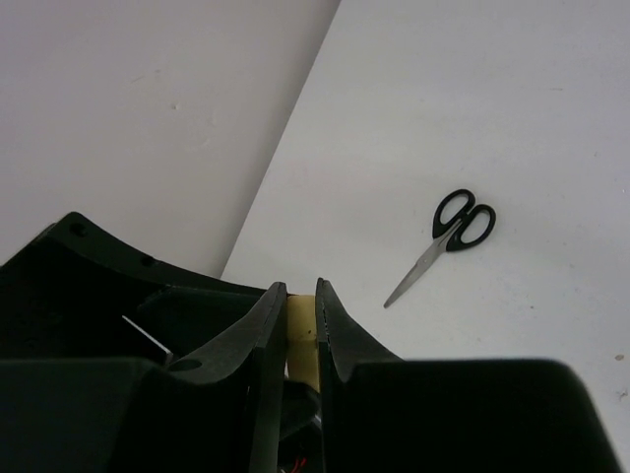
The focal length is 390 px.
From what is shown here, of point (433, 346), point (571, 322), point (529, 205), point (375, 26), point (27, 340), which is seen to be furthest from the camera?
point (375, 26)

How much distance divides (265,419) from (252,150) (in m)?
0.617

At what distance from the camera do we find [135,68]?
1.688 ft

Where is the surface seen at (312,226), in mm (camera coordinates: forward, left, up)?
(556, 6, 19)

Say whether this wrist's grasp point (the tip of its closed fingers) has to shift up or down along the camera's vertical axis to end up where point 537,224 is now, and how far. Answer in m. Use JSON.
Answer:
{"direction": "up", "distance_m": 0.033}

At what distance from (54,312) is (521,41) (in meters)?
0.481

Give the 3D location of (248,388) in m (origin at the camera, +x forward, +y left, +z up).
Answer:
(0.065, 0.012, -0.025)

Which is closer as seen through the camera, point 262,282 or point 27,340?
point 27,340

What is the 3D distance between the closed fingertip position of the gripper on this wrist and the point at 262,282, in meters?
0.459

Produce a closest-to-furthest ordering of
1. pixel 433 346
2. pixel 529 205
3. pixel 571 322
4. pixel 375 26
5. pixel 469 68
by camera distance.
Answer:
1. pixel 571 322
2. pixel 529 205
3. pixel 433 346
4. pixel 469 68
5. pixel 375 26

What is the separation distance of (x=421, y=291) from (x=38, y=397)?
0.414 metres

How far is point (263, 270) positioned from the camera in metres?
0.604

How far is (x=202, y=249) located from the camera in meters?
0.660

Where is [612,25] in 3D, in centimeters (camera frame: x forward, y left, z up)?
(35.8, -27.5, 19.9)

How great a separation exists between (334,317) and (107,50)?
1.765ft

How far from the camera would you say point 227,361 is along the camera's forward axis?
0.076 meters

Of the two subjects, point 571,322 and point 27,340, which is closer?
point 27,340

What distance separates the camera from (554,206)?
353 millimetres

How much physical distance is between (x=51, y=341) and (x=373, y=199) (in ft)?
1.305

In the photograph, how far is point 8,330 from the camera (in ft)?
0.456

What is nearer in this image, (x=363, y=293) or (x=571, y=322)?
(x=571, y=322)

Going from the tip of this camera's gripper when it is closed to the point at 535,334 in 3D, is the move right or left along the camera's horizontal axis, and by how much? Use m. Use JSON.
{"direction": "right", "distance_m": 0.197}

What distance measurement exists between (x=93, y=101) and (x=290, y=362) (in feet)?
1.682

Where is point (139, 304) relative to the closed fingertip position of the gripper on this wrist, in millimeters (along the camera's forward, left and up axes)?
(17, 71, -9)

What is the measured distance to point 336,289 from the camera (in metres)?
0.500

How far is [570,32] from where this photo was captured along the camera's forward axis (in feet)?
1.253

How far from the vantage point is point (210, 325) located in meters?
0.171
